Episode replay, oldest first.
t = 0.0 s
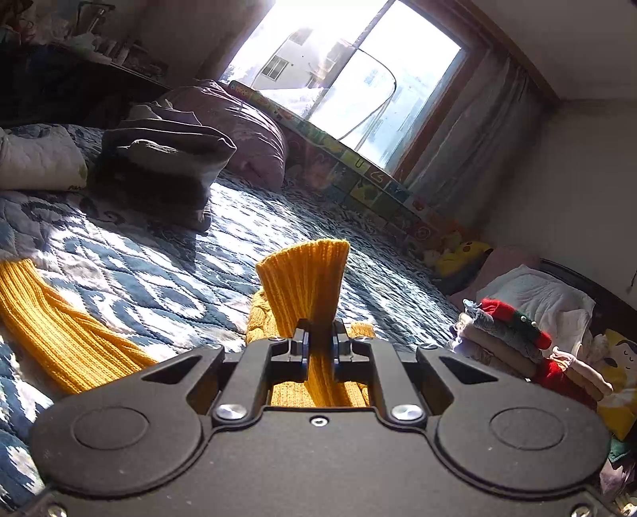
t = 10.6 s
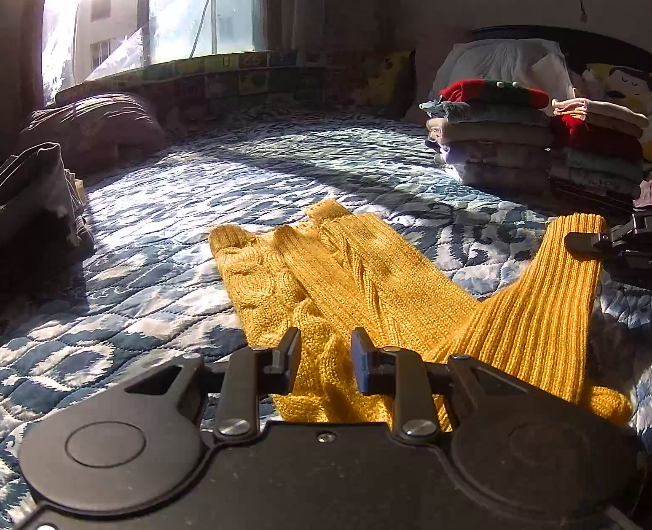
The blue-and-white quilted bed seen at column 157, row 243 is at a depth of 0.346 m.
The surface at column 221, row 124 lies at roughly 1.415 m from the camera.
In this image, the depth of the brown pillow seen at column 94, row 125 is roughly 0.794 m.
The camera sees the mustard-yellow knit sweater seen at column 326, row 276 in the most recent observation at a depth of 0.261 m.
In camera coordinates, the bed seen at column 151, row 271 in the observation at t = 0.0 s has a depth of 0.310 m.
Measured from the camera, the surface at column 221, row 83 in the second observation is 1.392 m away.
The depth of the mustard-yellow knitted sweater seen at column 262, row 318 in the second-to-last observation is 0.346 m.
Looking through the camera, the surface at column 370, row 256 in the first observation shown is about 1.291 m away.
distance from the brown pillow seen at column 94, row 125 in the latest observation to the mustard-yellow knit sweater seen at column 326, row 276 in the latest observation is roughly 1.089 m
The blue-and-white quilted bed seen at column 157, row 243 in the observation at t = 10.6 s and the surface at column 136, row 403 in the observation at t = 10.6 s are 0.332 m apart.
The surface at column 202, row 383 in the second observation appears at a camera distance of 0.086 m.
